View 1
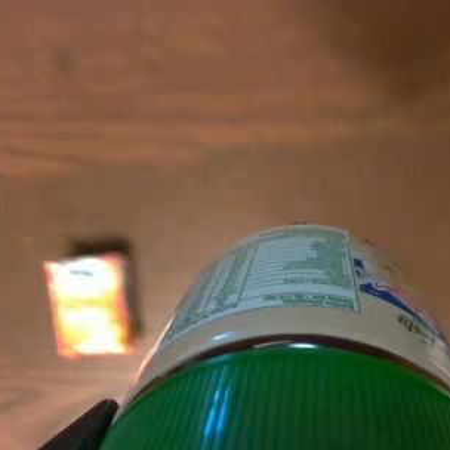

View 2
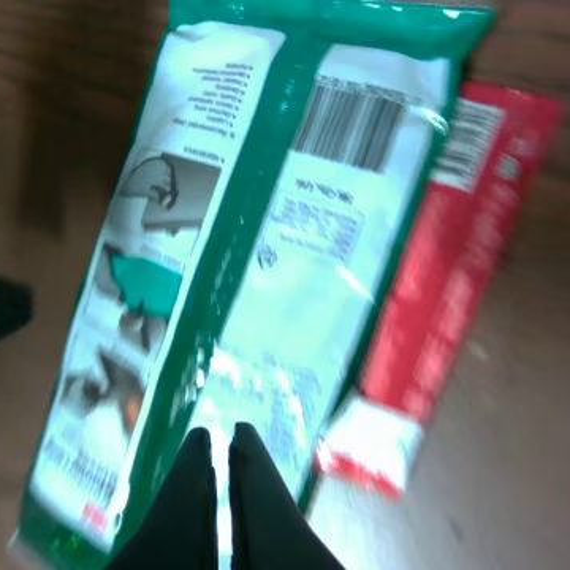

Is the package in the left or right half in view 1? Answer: Left
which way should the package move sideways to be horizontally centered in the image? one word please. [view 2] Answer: Left
